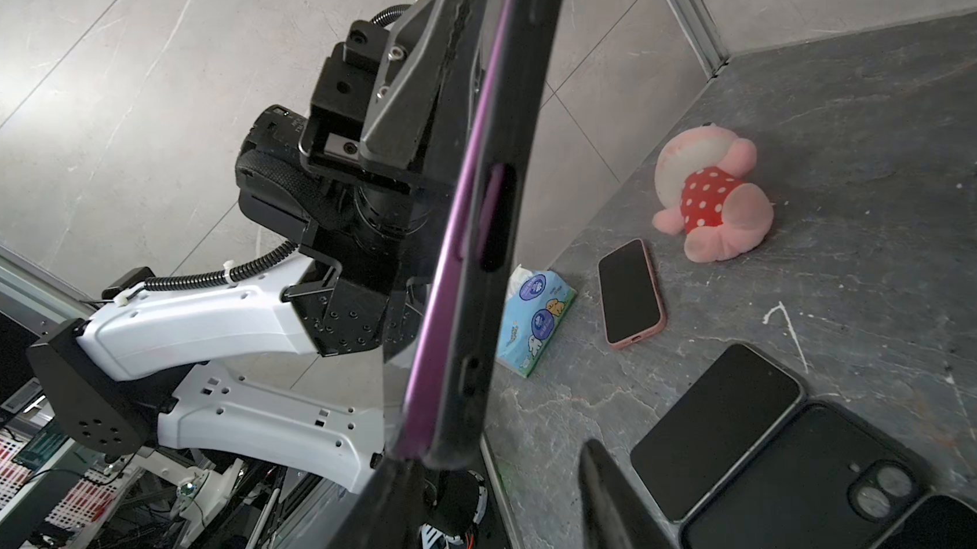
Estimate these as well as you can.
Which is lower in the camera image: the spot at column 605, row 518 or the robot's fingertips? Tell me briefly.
The spot at column 605, row 518 is lower in the camera image.
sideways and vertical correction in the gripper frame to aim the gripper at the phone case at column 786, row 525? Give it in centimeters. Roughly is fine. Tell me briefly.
Move 19 cm right and 19 cm down.
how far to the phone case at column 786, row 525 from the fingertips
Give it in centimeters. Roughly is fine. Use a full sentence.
From the fingertips, the distance to the phone case at column 786, row 525 comes to 29 cm.
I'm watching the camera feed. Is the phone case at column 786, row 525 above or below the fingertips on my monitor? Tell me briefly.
In the image, the phone case at column 786, row 525 is below the fingertips.
